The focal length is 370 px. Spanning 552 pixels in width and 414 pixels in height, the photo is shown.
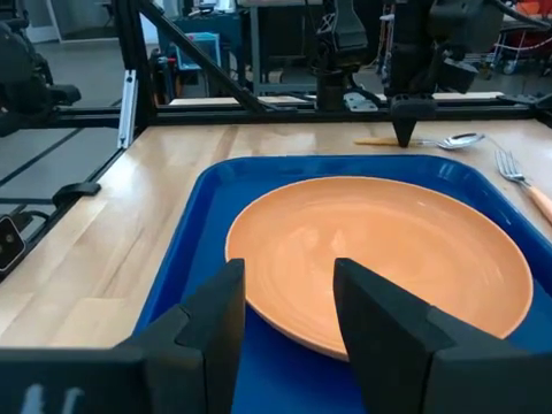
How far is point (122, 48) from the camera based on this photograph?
63.5 centimetres

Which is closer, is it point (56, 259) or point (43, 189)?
point (56, 259)

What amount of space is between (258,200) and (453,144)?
1.180ft

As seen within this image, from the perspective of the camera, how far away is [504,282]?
0.284 meters

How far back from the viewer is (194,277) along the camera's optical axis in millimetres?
337

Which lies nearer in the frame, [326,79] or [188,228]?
[188,228]

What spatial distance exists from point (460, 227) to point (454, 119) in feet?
1.344

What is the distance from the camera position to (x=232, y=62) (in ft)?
8.428

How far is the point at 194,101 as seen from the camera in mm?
764

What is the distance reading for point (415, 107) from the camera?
1.643 ft

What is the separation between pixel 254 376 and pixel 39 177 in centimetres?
226.2

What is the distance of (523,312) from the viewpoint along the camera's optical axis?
24.7 centimetres

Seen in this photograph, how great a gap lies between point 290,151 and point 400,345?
0.520 m

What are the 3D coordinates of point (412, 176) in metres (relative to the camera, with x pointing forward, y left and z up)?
(0.496, -0.176, 0.040)

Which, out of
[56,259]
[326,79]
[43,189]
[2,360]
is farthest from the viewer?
[43,189]

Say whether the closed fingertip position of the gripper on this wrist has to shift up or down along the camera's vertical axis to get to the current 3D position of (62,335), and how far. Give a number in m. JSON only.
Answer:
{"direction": "down", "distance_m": 0.083}

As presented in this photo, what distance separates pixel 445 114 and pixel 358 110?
156 millimetres

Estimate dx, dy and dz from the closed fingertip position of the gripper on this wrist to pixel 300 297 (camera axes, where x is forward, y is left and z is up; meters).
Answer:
(0.191, -0.016, -0.053)

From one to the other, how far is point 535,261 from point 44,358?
15.58 inches

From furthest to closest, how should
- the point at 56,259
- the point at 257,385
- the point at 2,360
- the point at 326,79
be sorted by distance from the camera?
the point at 326,79 → the point at 56,259 → the point at 257,385 → the point at 2,360

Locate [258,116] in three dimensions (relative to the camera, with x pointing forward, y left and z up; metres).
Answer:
(0.675, 0.034, 0.163)

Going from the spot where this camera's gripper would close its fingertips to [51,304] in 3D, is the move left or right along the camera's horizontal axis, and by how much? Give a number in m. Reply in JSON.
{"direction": "left", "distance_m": 0.200}

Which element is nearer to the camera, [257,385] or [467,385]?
[467,385]

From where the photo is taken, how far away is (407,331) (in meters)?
0.065

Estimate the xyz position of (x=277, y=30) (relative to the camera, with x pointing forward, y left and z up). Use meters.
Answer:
(2.481, -0.007, 1.175)

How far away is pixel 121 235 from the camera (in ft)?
1.293

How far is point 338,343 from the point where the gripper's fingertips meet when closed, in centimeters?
17.2
